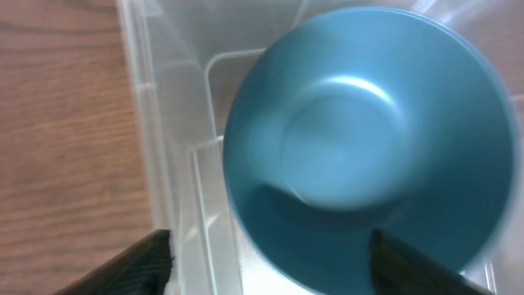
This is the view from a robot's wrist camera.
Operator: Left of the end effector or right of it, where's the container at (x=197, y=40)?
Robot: left
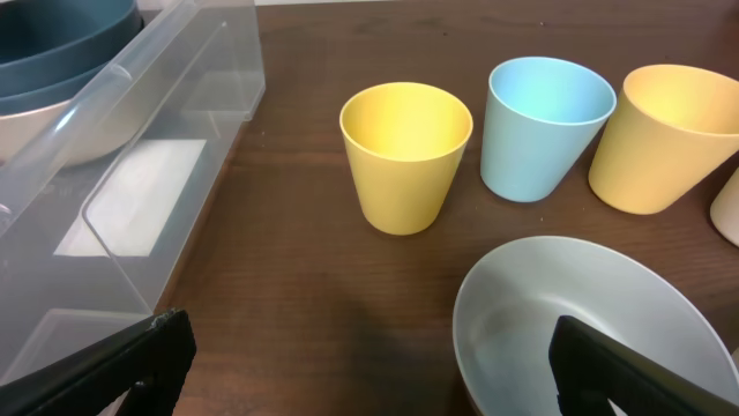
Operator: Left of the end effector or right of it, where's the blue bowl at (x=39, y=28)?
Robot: left
